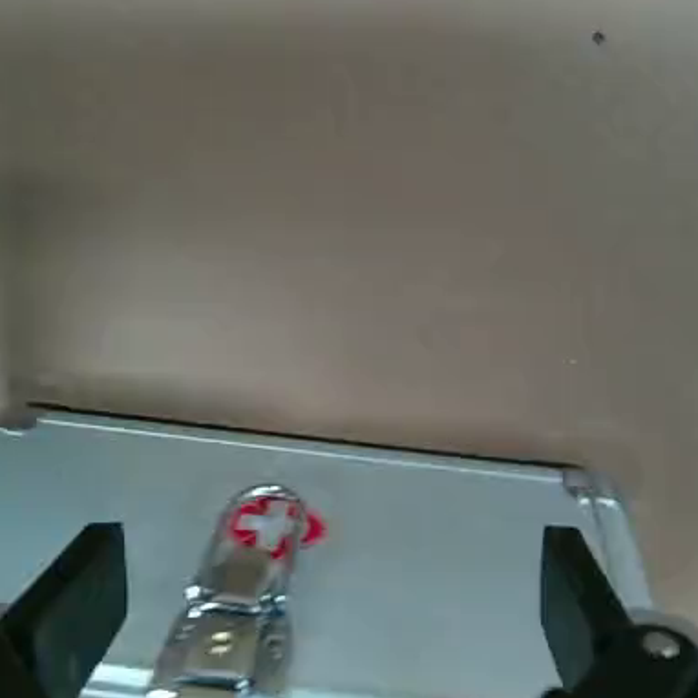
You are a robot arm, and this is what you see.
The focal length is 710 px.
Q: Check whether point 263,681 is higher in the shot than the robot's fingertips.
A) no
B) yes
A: A)
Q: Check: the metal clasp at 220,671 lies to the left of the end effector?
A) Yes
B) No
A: A)
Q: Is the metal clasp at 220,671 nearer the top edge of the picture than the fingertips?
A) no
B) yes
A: A)
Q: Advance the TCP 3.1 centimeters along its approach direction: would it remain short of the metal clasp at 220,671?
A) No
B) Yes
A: A)
